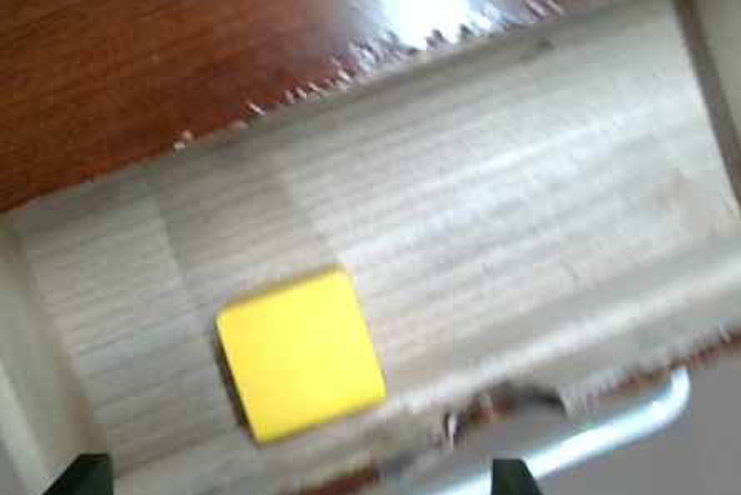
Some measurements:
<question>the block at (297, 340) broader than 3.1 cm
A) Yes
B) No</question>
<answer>A)</answer>
